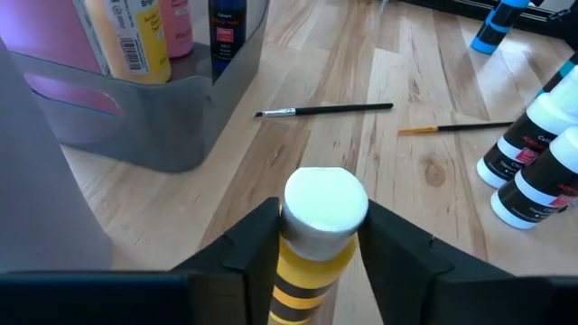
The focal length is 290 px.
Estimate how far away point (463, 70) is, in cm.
37.6
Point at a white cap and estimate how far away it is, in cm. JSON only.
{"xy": [326, 201], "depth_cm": 9.5}
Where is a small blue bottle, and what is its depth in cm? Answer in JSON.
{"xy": [223, 19], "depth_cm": 25.6}
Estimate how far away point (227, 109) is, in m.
0.241
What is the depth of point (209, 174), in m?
0.216
